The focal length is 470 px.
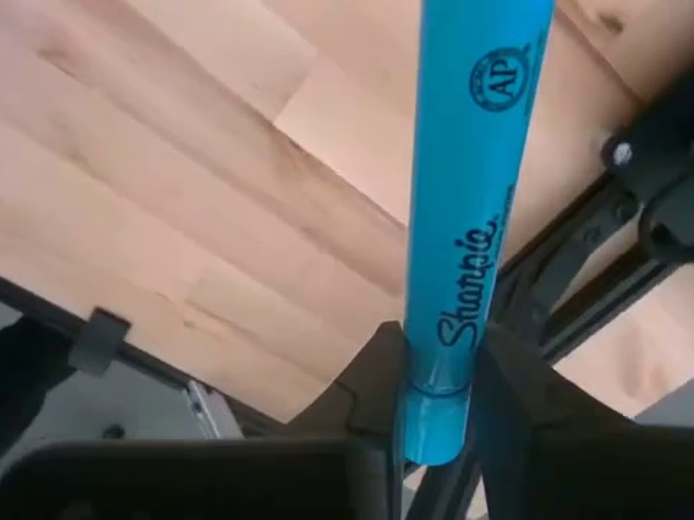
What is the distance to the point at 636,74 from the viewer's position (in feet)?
0.77

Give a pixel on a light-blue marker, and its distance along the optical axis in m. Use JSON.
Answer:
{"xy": [472, 172], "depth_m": 0.070}

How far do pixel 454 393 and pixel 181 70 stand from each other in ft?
0.75

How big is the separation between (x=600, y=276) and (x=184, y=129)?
0.876 ft

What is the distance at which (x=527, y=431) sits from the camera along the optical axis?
0.203 ft

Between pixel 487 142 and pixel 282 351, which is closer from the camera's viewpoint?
pixel 487 142

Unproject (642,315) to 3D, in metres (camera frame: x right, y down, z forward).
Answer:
(0.204, 0.038, 0.305)

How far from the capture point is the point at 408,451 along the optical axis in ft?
0.35

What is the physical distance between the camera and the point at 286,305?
0.32 m

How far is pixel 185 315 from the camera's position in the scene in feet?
1.09

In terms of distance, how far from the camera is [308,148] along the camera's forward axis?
0.27m

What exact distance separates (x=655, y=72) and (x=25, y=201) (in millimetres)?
367

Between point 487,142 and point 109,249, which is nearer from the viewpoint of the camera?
point 487,142

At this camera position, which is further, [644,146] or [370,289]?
[370,289]

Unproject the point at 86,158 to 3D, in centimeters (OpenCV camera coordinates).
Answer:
(-14.8, -5.8, 28.0)

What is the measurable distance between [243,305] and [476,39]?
0.939 feet

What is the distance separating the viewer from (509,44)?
0.06 m

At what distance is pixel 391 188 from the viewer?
0.906 ft
